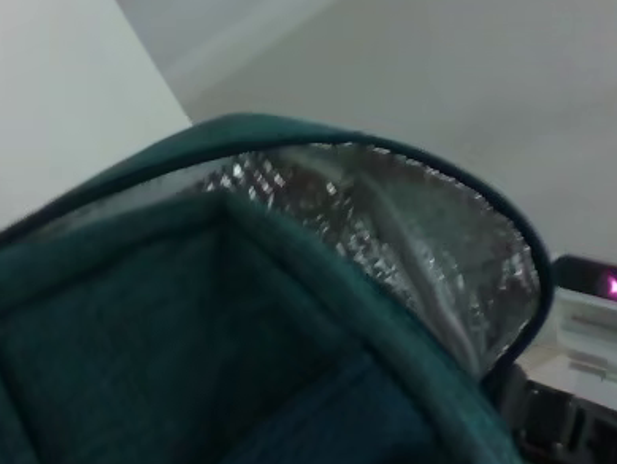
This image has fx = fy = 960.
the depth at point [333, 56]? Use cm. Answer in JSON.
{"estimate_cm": 123.3}

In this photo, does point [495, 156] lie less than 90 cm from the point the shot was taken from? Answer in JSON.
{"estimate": false}

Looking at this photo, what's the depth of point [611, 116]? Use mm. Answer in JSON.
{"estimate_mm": 1253}

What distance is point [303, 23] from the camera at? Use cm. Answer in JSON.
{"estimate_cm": 122.4}

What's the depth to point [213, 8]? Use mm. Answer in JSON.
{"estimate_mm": 1003}

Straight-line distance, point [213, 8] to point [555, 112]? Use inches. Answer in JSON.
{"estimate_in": 19.2}

